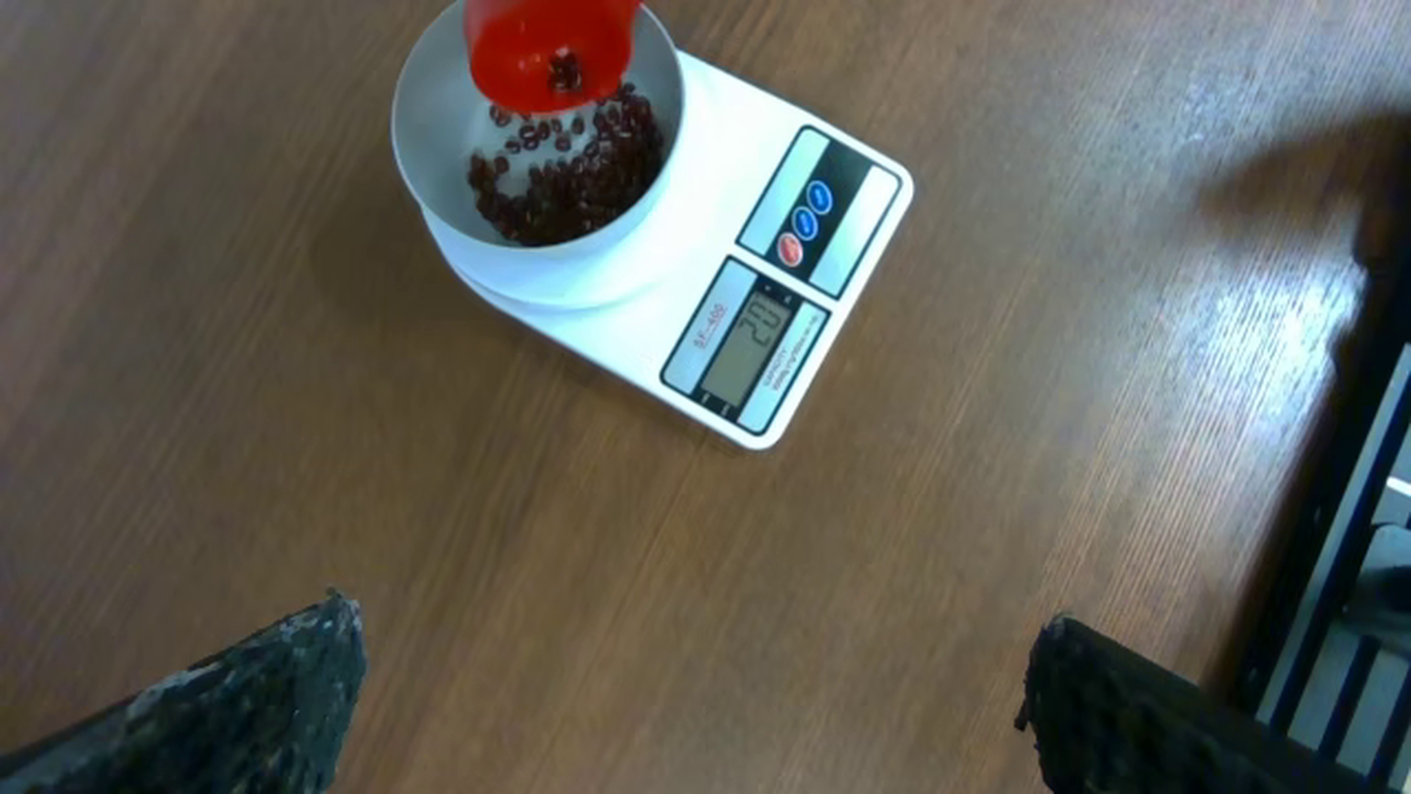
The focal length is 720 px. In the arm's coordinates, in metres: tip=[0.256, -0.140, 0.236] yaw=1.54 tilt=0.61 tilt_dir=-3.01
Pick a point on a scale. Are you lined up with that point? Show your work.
Scale: pixel (702, 305)
Going straight down, the gripper lands at: (761, 548)
Gap right in the image ≈ -0.026 m
Gap up in the image ≈ 0.111 m
Image right, in the arm's axes = (cos(yaw), sin(yaw)) = (cos(1.54), sin(1.54)) = (0.031, 1.000)
Image up, in the arm's axes = (-sin(yaw), cos(yaw)) = (-1.000, 0.031)
Move = gap right × image right + gap up × image up = -0.026 × (0.031, 1.000) + 0.111 × (-1.000, 0.031) = (-0.112, -0.023) m
Target = tip + move = (0.256, -0.140) + (-0.112, -0.023) = (0.144, -0.163) m
Length of the move = √((-0.112)² + (-0.023)²) = 0.114 m
Lined up (within 0.02 m)? 0.114 ≥ 0.02, so no
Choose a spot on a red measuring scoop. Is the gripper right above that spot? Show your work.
Red measuring scoop: pixel (521, 31)
Going straight down, the gripper lands at: (761, 548)
Gap right in the image ≈ -0.076 m
Gap up in the image ≈ 0.177 m
Image right, in the arm's axes = (cos(yaw), sin(yaw)) = (cos(1.54), sin(1.54)) = (0.031, 1.000)
Image up, in the arm's axes = (-sin(yaw), cos(yaw)) = (-1.000, 0.031)
Move = gap right × image right + gap up × image up = -0.076 × (0.031, 1.000) + 0.177 × (-1.000, 0.031) = (-0.179, -0.071) m
Target = tip + move = (0.256, -0.140) + (-0.179, -0.071) = (0.077, -0.211) m
Length of the move = √((-0.179)² + (-0.071)²) = 0.193 m
Lined up (within 0.02 m)? 0.193 ≥ 0.02, so no
